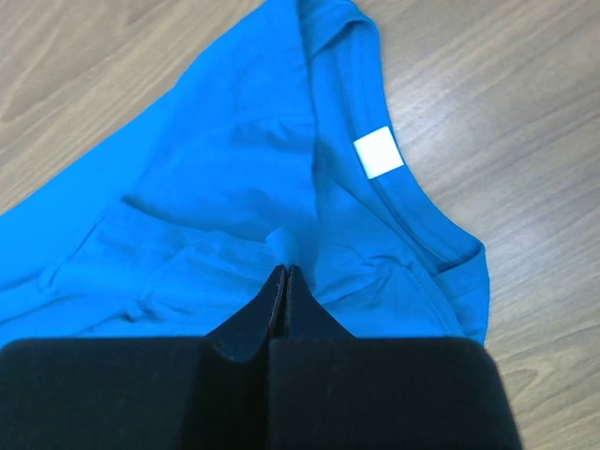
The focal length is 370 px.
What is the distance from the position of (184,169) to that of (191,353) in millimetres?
239

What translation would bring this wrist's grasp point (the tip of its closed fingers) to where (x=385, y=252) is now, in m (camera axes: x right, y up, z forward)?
(0.058, 0.004, 0.082)

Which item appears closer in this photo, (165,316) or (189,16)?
(189,16)

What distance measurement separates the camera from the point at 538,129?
21.2 cm

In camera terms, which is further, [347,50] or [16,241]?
[16,241]

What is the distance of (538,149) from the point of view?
0.21 m

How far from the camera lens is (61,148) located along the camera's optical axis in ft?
0.93

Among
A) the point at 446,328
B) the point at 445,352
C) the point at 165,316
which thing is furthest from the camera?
the point at 165,316

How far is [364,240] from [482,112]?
0.340ft

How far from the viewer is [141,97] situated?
0.863 feet

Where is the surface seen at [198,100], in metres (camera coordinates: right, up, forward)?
(-0.071, 0.086, 0.249)

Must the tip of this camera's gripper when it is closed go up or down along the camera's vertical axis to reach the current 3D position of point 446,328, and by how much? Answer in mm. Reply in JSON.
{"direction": "down", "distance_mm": 42}

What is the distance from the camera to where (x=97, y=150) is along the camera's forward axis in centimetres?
27.4

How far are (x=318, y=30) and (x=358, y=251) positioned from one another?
5.48 inches

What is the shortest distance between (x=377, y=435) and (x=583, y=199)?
24.3 cm

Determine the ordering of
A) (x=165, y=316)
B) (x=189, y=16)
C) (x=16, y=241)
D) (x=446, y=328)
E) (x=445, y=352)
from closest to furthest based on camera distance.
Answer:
(x=445, y=352) < (x=446, y=328) < (x=189, y=16) < (x=165, y=316) < (x=16, y=241)

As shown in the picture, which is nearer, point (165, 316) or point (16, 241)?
point (165, 316)

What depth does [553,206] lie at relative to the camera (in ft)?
0.70

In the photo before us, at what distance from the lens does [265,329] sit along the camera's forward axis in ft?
0.28

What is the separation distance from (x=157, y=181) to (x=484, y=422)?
0.27 m

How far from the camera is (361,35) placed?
0.732ft

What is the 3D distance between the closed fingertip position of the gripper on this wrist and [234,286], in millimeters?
116

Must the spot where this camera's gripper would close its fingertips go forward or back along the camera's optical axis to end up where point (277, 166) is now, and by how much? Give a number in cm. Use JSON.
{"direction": "forward", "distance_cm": 9.0}

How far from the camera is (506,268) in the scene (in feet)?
0.73

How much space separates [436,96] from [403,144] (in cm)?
3.4

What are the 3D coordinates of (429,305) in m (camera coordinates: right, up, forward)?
(0.078, -0.048, 0.225)

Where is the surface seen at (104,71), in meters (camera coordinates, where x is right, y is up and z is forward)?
(-0.145, 0.114, 0.267)
